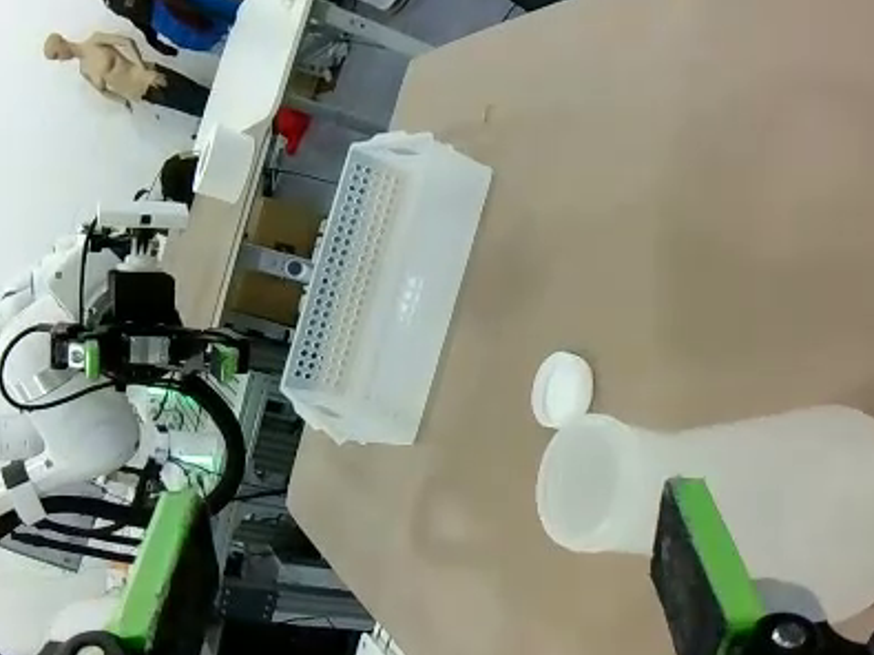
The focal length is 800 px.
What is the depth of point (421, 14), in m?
3.262
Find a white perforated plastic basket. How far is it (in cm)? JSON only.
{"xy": [414, 222], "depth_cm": 69.3}
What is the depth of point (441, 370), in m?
0.715
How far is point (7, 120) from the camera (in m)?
3.600
